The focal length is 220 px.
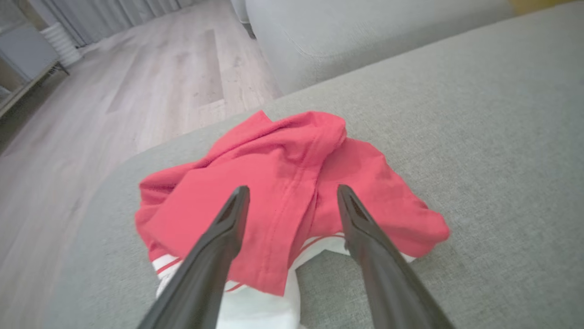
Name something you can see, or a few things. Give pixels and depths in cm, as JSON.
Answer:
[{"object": "garment", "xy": [282, 183], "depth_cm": 14.9}]

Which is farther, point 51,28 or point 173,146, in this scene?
point 51,28

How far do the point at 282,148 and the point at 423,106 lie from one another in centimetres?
17.8

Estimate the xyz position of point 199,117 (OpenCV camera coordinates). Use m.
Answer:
(-0.438, -0.272, 1.045)

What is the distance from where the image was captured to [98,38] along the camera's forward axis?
8.696ft

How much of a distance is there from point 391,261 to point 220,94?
122.2 cm

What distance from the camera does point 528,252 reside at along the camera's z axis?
0.14 meters

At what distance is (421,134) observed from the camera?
220mm

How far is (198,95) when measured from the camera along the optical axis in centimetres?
117.6

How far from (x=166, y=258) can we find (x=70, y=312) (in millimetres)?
124

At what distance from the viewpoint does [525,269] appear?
0.14 metres

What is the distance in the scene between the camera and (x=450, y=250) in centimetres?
15.4

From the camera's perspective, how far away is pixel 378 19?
48.5 centimetres

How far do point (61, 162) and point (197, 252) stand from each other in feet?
4.96

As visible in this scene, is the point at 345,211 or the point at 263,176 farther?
the point at 263,176

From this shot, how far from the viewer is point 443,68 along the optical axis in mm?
287

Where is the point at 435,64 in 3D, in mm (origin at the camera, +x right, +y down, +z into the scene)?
(196, -151, 297)

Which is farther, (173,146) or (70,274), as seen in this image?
(173,146)
